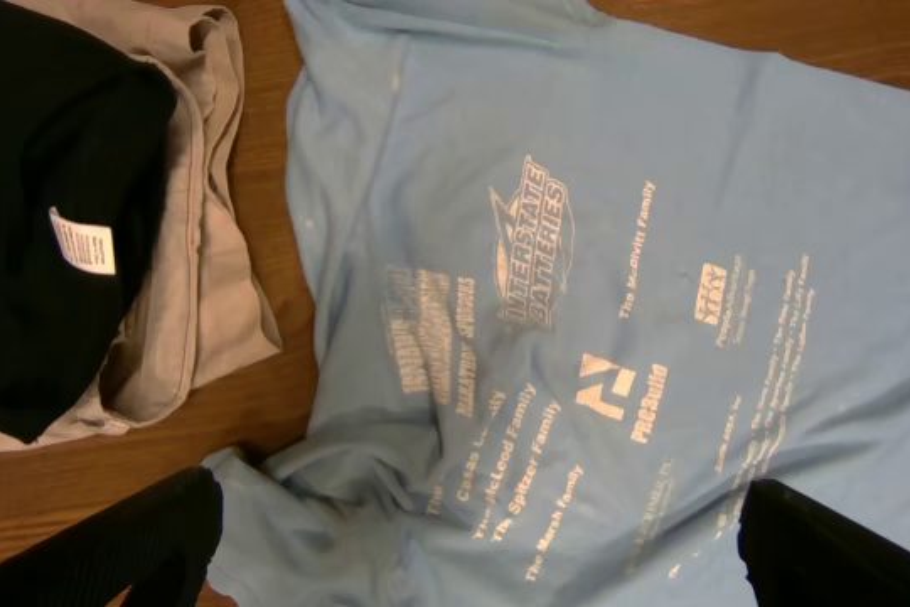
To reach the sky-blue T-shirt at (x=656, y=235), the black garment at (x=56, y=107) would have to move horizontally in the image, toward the right.
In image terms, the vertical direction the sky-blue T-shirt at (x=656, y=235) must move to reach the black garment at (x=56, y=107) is up.
